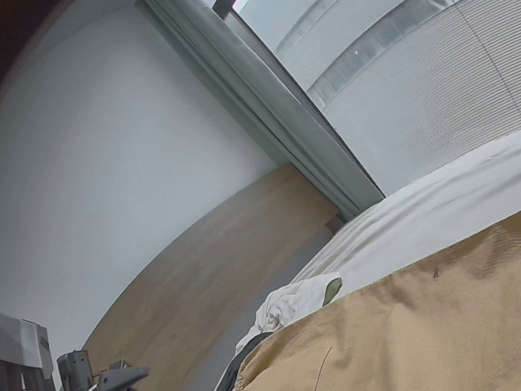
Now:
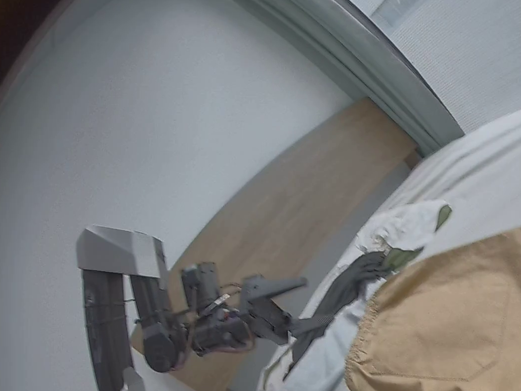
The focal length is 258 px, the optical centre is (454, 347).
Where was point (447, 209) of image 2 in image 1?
[337, 283]
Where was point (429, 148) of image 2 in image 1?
[350, 213]
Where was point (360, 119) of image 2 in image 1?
[281, 185]
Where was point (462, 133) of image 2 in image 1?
[381, 197]
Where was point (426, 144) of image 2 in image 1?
[347, 209]
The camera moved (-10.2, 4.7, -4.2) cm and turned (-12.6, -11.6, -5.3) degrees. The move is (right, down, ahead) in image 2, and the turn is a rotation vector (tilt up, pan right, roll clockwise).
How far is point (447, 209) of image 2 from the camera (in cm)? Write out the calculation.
In image 1: (337, 283)
Lens distortion: too large to triangulate
Estimated depth ≈ 50.8 cm
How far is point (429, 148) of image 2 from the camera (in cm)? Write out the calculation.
In image 1: (350, 213)
Lens distortion: too large to triangulate
Estimated depth ≈ 114.7 cm
